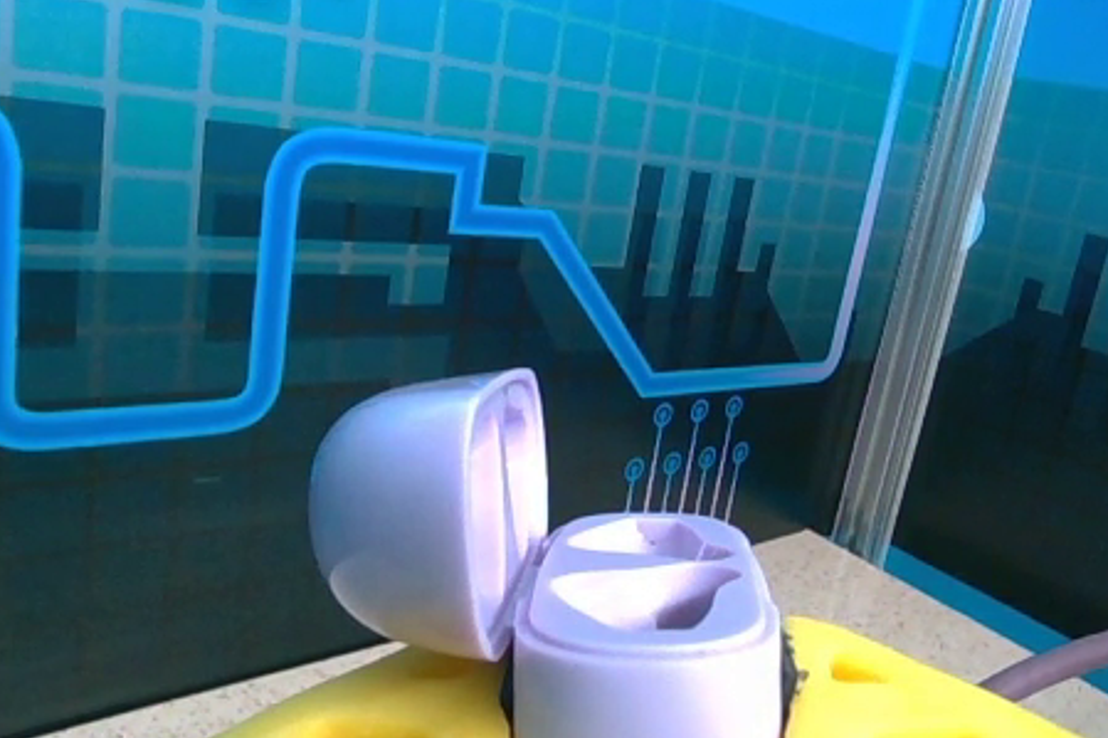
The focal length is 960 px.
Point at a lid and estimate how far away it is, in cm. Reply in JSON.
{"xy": [430, 475], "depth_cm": 7.2}
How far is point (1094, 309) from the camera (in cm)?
72.8
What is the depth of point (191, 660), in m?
0.488
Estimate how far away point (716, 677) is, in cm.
6.8
